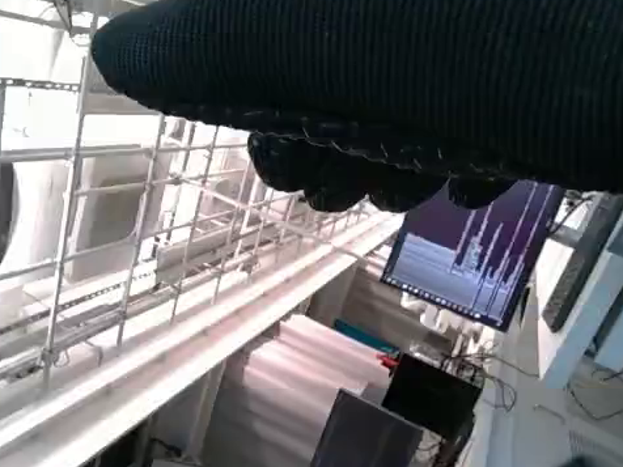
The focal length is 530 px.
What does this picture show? A tilted view of a bright indoor workspace, with a dark ribbed shape across the top, a white metal grid on the left, and a lit screen, dark panels and loose cables on the right.
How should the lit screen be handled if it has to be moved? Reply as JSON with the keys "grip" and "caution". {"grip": "hold it by the outer edges or frame", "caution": "avoid pressing on the display and check for attached cables first"}
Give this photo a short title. Tilted view of a cluttered workspace
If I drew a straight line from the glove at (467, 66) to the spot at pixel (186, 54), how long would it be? 3.8 centimetres
